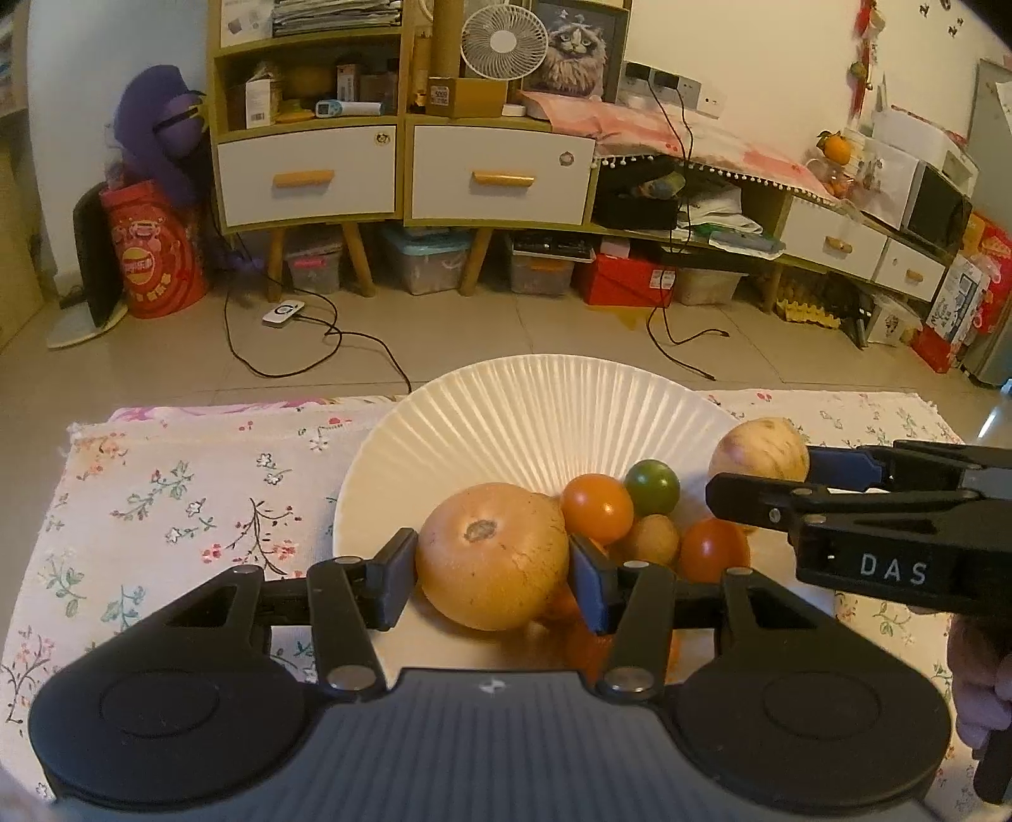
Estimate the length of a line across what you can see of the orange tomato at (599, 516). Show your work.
Real span ≈ 3.2 cm
Edges: (589, 473), (607, 545)
Span in pixels = √((607 − 589)² + (545 − 473)²) = 74 px
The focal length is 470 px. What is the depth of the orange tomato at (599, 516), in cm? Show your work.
Depth = focal length × real span ÷ span in pixels = 470 × 3.2 ÷ 74 = 20.3 cm
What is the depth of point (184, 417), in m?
0.24
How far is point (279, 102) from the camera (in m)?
0.70
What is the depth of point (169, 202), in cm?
76.5
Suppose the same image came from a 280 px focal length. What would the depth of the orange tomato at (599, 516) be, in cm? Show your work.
Depth = focal length × real span ÷ span in pixels = 280 × 3.2 ÷ 74 = 12.1 cm
